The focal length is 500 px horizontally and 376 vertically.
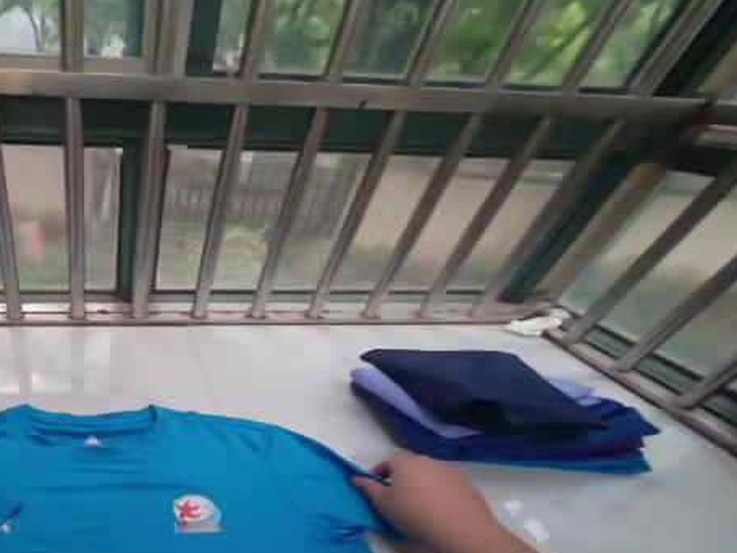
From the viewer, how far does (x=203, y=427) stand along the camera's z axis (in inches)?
22.04

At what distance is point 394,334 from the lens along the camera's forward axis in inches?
37.85

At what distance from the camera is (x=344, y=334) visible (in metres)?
0.910

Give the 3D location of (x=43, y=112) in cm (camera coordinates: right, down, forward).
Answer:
(-37.7, -28.0, 57.8)

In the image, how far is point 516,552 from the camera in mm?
386

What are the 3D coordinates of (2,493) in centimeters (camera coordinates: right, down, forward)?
(-32.8, 27.2, 36.3)

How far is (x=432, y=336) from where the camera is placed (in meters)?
0.992

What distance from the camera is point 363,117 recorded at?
0.745 meters

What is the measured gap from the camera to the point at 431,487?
466 mm

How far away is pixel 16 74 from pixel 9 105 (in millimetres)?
80

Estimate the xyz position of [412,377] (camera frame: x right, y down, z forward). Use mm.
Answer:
(52, 158, 658)

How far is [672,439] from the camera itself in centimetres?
90.3

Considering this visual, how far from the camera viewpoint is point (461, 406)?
598 millimetres

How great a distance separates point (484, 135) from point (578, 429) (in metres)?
0.501

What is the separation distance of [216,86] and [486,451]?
61.6 cm
